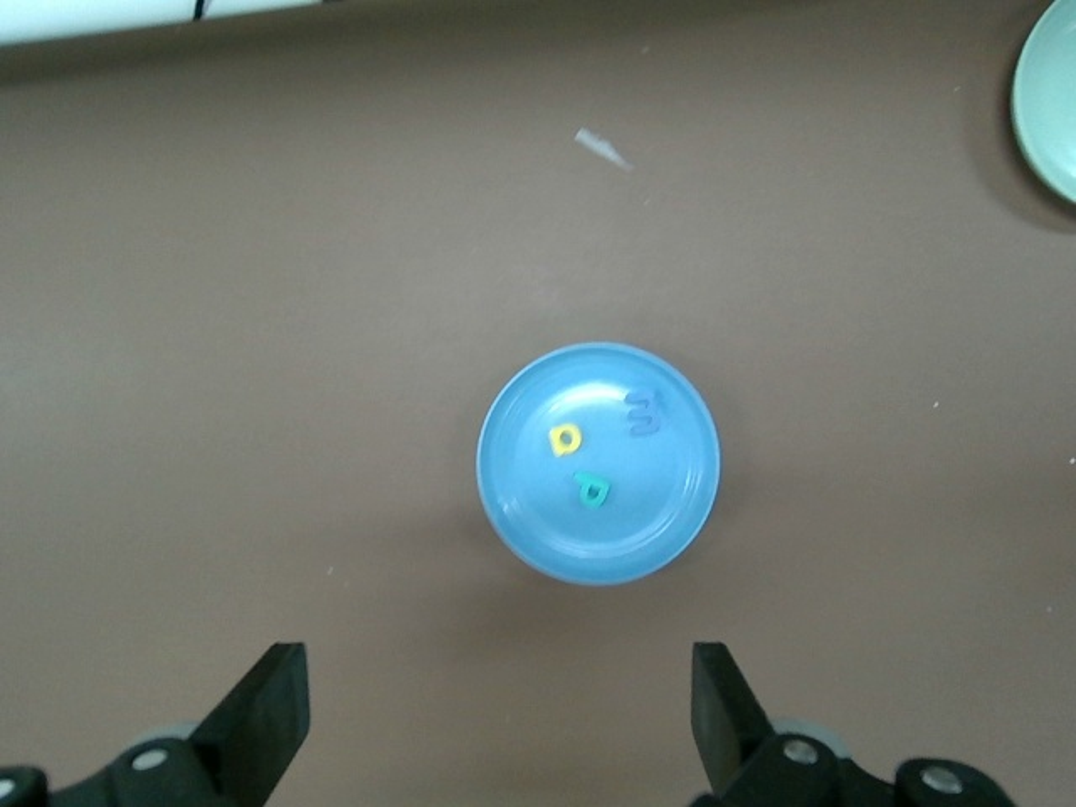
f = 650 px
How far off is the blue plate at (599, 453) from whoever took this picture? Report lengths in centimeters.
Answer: 54.9 cm
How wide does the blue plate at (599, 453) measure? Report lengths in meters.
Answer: 0.198 m
